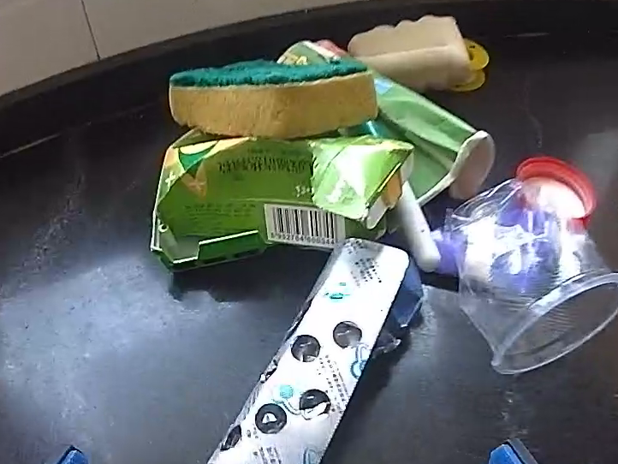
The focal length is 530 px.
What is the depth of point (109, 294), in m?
0.26
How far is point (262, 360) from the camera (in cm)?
23.5
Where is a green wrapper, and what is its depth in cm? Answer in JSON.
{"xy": [273, 193], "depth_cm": 23.6}
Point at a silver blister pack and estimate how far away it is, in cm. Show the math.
Location: (320, 377)
Opposite edges: (276, 354), (351, 399)
Size in the image = sqrt((351 - 276)^2 + (399 - 354)^2) = 87 px
Physical size ≈ 3.2 cm
Distance from the camera = focal length * physical size / size in the image = 530 * 3.2 / 87 = 19.5 cm
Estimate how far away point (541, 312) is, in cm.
18.0
